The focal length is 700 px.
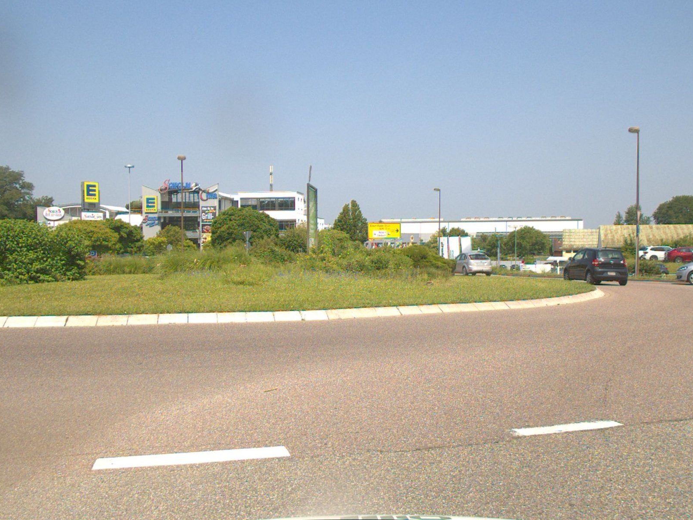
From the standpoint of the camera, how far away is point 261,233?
6076 cm

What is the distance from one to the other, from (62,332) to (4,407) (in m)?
4.77

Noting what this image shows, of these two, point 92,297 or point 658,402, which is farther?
point 92,297

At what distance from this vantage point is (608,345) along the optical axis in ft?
32.5

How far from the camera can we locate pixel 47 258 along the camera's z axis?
19.9 metres

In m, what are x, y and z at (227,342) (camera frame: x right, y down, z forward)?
(-1.70, 1.13, 10.02)

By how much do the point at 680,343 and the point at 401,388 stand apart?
5385 mm

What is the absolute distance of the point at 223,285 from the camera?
17351 mm

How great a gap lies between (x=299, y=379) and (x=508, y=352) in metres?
3.21

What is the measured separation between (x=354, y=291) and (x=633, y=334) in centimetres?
673

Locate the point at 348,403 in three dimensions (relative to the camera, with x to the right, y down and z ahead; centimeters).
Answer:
(2, 132, 678)

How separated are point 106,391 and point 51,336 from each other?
4267 millimetres

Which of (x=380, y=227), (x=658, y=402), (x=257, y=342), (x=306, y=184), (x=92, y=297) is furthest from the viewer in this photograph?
(x=380, y=227)

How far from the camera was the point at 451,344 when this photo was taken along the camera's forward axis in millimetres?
9986

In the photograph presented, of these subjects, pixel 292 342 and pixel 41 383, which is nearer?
pixel 41 383

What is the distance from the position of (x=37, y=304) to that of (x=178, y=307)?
335 centimetres

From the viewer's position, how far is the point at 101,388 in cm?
736

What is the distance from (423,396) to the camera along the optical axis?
6923 millimetres

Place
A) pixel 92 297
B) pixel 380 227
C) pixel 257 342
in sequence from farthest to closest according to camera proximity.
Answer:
pixel 380 227 → pixel 92 297 → pixel 257 342

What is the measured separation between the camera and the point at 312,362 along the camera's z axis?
341 inches

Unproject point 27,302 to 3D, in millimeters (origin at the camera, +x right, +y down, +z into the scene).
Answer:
(-6654, 839, 14692)

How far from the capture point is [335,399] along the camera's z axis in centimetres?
675

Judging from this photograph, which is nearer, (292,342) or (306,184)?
(292,342)
